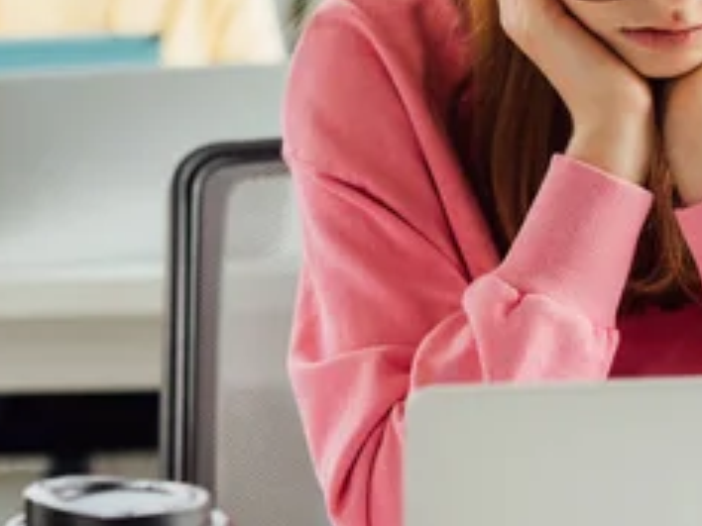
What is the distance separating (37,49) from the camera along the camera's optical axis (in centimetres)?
229

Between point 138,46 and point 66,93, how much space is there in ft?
0.87

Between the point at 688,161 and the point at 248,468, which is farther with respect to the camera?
the point at 248,468

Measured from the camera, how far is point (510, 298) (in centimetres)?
123

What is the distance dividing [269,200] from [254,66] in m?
0.51

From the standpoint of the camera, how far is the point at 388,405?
50.1 inches

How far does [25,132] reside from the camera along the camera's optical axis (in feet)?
6.63

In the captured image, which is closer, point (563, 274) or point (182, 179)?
point (563, 274)

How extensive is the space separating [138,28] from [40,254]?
0.92 metres

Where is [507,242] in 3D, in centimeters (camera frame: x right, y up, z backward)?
(9, 1, -136)

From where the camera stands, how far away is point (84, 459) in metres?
2.81

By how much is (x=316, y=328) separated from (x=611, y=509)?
560 mm

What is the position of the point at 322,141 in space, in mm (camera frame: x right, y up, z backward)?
(-16, 69, -1349)

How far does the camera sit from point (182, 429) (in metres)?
1.49

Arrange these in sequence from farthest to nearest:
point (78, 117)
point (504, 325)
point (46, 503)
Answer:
point (78, 117) > point (504, 325) > point (46, 503)

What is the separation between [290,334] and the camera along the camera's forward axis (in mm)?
1525

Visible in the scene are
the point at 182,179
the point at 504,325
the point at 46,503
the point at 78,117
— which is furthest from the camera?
the point at 78,117

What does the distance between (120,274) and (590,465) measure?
1.35m

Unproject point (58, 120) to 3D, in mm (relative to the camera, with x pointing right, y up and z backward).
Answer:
(-248, 121, -2019)

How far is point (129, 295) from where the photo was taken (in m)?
2.14

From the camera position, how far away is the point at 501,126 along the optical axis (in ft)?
4.43

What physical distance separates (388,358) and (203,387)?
0.76 ft

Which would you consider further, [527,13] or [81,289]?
[81,289]
